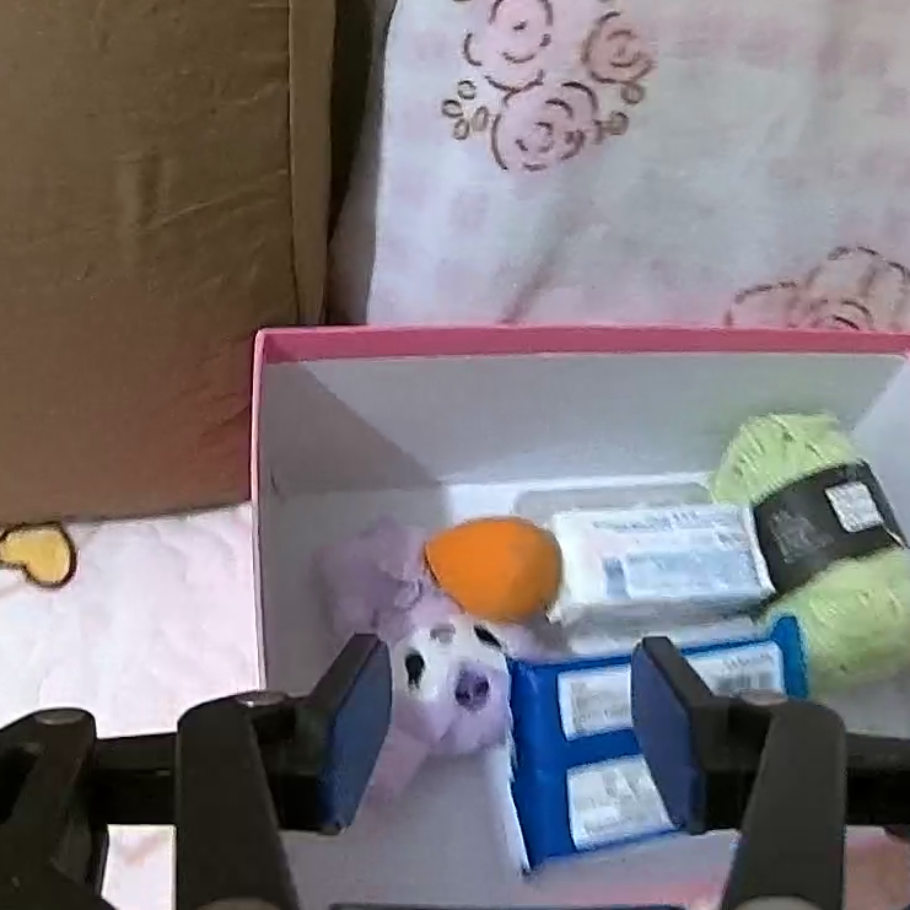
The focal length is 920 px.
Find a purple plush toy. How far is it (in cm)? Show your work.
Pixel: (448, 663)
Endpoints: (391, 520), (446, 754)
Size in pixels = √((446 − 391)² + (754 − 520)²) = 240 px
Real size ≈ 9.2 cm
Depth = focal length × real size ÷ size in pixels = 920 × 9.2 ÷ 240 = 35.3 cm
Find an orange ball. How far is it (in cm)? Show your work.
Pixel: (496, 564)
Endpoints: (431, 570), (560, 570)
Size in pixels = 560 − 431 = 129 px
Real size ≈ 4.8 cm
Depth = focal length × real size ÷ size in pixels = 920 × 4.8 ÷ 129 = 34.2 cm
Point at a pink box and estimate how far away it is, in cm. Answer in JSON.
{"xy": [415, 425], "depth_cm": 36.5}
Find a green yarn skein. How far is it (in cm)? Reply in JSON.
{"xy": [865, 614], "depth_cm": 33.2}
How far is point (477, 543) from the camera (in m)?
0.33
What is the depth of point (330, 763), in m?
0.10
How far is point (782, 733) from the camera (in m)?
0.09
